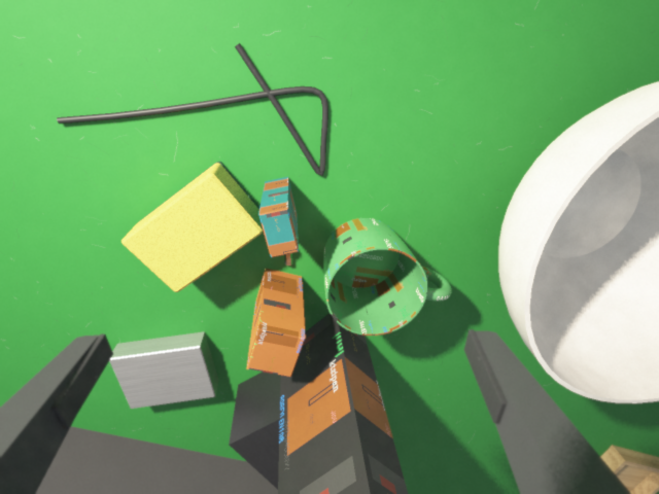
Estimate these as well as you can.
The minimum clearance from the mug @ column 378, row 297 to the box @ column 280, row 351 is 0.021 metres.
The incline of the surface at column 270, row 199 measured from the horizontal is 90 deg.
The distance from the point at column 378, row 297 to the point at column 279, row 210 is 0.146 metres.
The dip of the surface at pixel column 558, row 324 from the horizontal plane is 59 deg.
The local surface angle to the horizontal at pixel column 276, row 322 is 90 deg.
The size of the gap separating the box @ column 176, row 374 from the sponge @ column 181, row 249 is 0.069 metres.
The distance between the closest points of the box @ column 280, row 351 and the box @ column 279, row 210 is 0.050 metres.
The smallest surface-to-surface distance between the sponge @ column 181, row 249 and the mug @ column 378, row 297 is 0.057 metres.
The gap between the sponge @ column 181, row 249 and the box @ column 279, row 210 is 0.007 metres.
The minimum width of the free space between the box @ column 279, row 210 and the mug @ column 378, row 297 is 0.033 metres.
